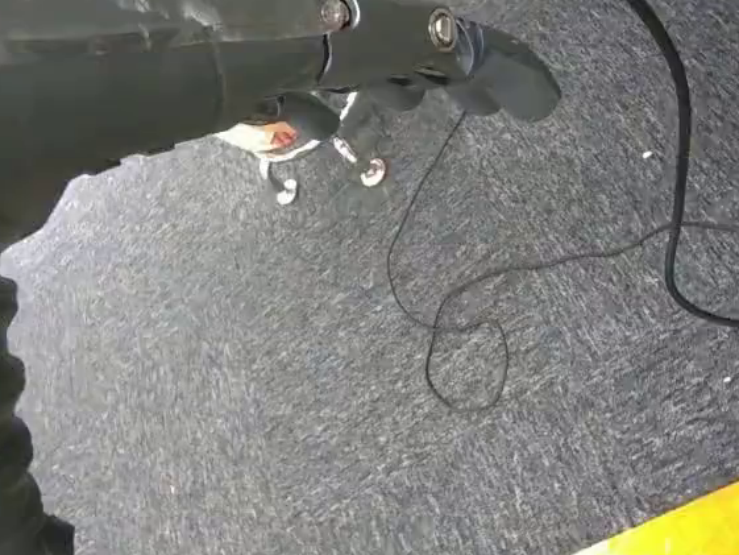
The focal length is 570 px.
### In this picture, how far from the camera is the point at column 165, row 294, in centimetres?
118.7

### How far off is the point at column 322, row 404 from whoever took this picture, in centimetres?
83.3

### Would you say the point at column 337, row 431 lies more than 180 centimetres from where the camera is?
No.

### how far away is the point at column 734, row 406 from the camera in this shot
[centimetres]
50.4

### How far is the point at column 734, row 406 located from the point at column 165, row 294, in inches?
40.4

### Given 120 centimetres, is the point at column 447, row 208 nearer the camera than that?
Yes.

